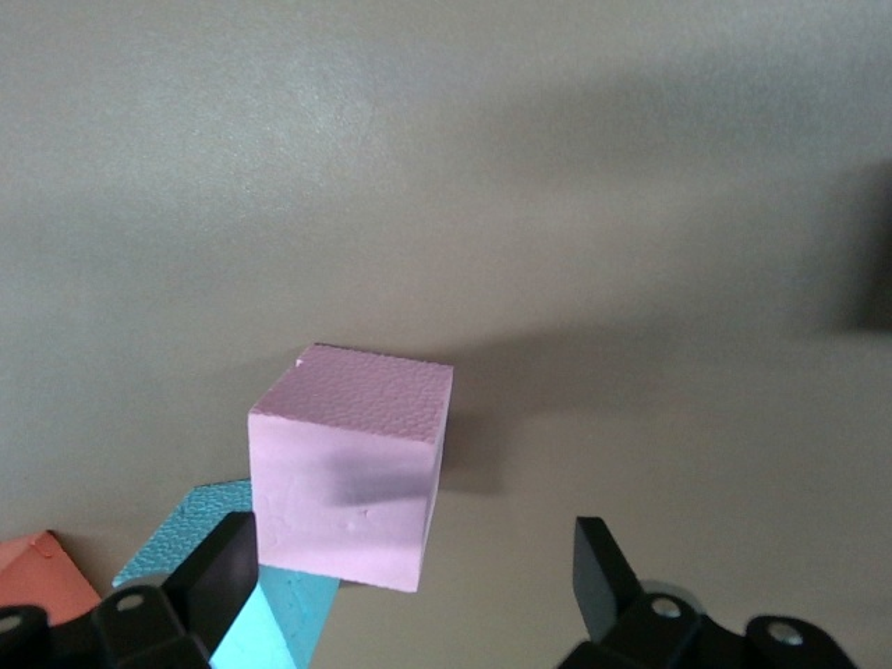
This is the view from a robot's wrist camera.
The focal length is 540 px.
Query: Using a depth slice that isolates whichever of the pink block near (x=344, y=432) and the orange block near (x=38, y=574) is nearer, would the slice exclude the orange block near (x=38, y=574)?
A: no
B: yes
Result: B: yes
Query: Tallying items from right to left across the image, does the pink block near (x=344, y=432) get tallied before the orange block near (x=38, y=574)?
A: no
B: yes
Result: B: yes
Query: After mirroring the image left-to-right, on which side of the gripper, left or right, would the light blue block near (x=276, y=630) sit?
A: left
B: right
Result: B: right
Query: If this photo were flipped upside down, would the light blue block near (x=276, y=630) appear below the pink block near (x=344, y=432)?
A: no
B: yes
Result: A: no
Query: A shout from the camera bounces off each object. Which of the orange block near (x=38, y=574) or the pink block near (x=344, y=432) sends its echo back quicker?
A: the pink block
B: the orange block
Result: A: the pink block
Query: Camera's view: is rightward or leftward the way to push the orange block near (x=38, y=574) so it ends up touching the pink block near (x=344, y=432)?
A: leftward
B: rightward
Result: B: rightward
